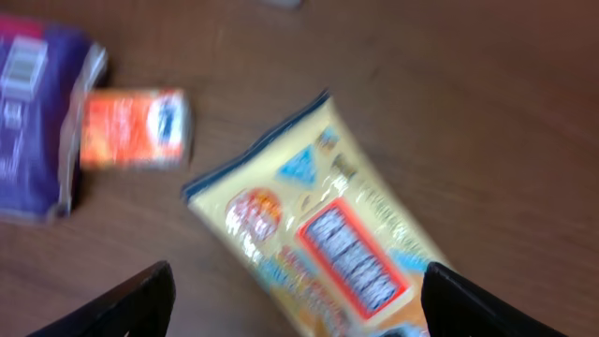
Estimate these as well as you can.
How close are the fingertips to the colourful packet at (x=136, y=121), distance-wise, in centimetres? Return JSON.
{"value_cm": 18.7}

